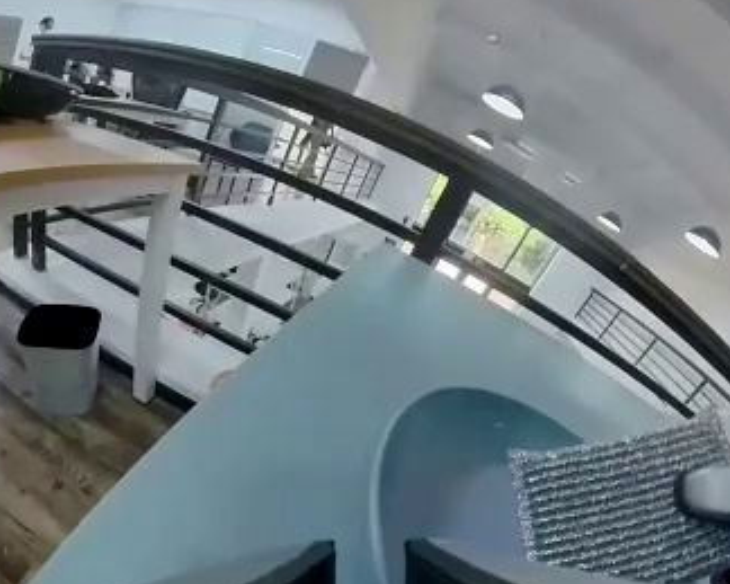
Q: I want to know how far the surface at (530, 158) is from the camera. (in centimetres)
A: 657.3 centimetres
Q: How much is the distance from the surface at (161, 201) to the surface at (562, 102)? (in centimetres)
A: 613.7 centimetres
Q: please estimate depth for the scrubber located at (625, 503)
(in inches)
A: 4.9 inches
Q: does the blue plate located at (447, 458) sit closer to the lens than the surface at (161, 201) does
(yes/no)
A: yes
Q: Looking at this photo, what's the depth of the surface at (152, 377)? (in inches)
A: 38.9 inches
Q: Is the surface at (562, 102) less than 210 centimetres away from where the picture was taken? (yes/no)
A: no
